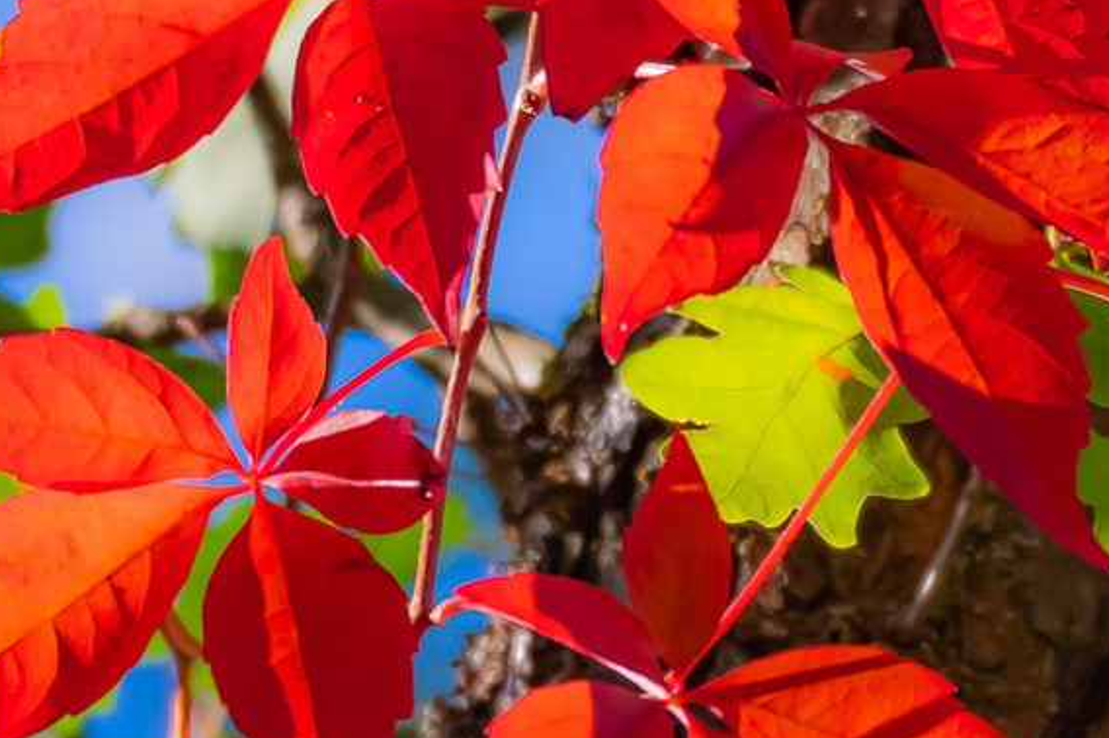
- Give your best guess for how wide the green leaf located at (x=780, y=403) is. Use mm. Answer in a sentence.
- From the image, the width of the green leaf located at (x=780, y=403) is estimated at 55 millimetres.
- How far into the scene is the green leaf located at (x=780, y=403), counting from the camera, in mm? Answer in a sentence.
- The distance from the camera to the green leaf located at (x=780, y=403) is 436 millimetres.
